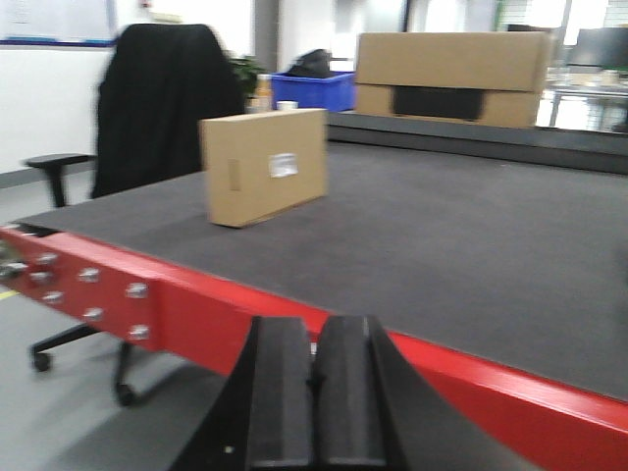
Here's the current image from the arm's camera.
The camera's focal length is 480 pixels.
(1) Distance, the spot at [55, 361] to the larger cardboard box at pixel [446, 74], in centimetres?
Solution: About 187.7cm
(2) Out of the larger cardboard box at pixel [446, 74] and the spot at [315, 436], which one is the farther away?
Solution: The larger cardboard box at pixel [446, 74]
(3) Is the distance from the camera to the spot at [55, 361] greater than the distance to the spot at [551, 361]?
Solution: Yes
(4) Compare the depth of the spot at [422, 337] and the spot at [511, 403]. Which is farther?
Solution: The spot at [422, 337]
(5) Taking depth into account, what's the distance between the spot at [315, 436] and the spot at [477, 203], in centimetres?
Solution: About 81.9cm
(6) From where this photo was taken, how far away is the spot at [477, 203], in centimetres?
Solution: About 84.7cm
